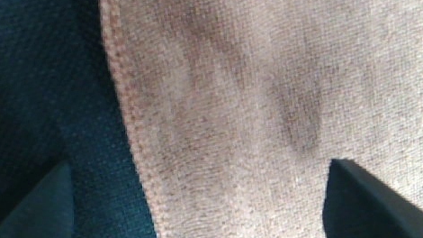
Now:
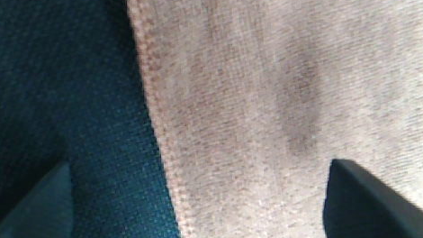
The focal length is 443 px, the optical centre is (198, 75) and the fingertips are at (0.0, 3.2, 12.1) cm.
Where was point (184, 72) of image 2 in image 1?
[168, 120]
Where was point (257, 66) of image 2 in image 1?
[240, 113]
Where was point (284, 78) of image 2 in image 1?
[267, 124]
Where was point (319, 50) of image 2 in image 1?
[299, 96]
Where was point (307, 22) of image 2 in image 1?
[286, 70]
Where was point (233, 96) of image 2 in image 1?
[217, 143]
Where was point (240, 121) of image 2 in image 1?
[225, 166]
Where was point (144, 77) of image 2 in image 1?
[127, 126]
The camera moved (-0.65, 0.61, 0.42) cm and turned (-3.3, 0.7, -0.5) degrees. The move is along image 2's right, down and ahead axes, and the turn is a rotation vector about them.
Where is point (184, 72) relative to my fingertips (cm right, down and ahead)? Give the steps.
In image 1: (168, 120)
Lens distortion: small
Corrected for the turn = (168, 120) rotated by (3.3, -0.7, 0.5) degrees = (162, 94)
Parallax in x = 162 − 184 = -22 px
Pixels from centre = 162 − 198 = -36 px
Depth = (focal length × move right − pixels from centre × move ahead) / parallax = (443 × (-0.65) − (-36) × 0.42) / (-22) = (-287.95 − (-15.12)) / (-22) = -272.83 / (-22) = 12.4 cm
Right of the camera = (x − centre x) × depth / focal length = (184 − 198) × 12.4 / 443 = -0.4 cm
Down from the camera = (y − centre y) × depth / focal length = (72 − 75) × 12.4 / 443 = -0.1 cm
Offset = (right, down, depth) − fingertips = (-0.4, -0.1, 12.4) − (0.0, 3.2, 12.1) = (-0.4, -3.3, 0.3) cm
Is that point where the fingertips would close? no
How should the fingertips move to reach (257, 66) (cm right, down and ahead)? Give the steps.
In image 1: (240, 113)
Lens distortion: small
Corrected for the turn = (240, 113) rotated by (3.3, -0.7, 0.5) degrees = (234, 88)
Parallax in x = 234 − 257 = -23 px
Pixels from centre = 234 − 198 = 36 px
Depth = (focal length × move right − pixels from centre × move ahead) / parallax = (443 × (-0.65) − 36 × 0.42) / (-23) = (-287.95 − 15.12) / (-23) = -303.07 / (-23) = 13.2 cm
Right of the camera = (x − centre x) × depth / focal length = (257 − 198) × 13.2 / 443 = 1.8 cm
Down from the camera = (y − centre y) × depth / focal length = (66 − 75) × 13.2 / 443 = -0.3 cm
Offset = (right, down, depth) − fingertips = (1.8, -0.3, 13.2) − (0.0, 3.2, 12.1) = (1.8, -3.5, 1.1) cm
Is that point where the fingertips would close? no
